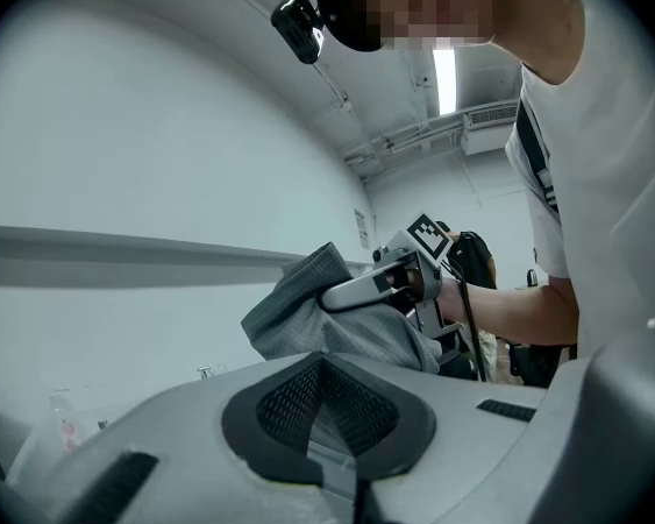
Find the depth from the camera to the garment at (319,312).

17.1 centimeters.

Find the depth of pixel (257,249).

84.5 centimeters.

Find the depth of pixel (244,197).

82.5 centimeters.

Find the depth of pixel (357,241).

207.9 centimeters.

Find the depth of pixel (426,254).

19.1 centimeters.

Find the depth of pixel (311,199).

138.8 centimeters.

